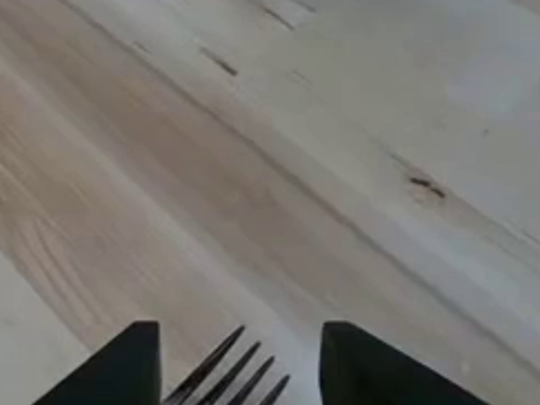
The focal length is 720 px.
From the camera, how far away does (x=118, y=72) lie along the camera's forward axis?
24.3cm

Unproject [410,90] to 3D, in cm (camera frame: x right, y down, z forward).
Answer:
(4.3, -3.5, 23.4)

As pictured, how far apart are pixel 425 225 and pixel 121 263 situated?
87 millimetres

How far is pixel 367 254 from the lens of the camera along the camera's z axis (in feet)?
0.676

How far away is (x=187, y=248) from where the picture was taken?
0.209 metres

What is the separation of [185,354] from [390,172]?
8.0 centimetres

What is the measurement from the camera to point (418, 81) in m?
0.235

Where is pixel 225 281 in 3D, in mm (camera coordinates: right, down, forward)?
(-13, 22, 204)

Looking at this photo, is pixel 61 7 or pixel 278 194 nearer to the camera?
pixel 278 194

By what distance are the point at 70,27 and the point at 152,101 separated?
0.048 m

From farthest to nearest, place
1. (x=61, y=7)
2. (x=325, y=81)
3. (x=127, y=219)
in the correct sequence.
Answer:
(x=61, y=7), (x=325, y=81), (x=127, y=219)

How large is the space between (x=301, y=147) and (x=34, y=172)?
3.33 inches

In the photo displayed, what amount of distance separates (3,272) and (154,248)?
0.151ft

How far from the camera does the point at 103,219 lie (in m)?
0.215

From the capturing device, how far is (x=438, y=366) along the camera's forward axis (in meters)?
0.190

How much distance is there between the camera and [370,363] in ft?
0.297

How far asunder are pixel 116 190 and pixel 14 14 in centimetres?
9.0

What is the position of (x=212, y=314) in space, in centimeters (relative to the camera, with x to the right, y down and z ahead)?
(-1.6, 3.1, 19.9)

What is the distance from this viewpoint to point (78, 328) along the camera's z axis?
7.78 inches

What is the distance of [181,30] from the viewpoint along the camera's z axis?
0.824 feet

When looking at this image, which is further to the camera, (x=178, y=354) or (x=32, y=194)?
(x=32, y=194)

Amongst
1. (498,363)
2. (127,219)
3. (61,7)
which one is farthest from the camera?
(61,7)

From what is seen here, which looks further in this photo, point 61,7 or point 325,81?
point 61,7
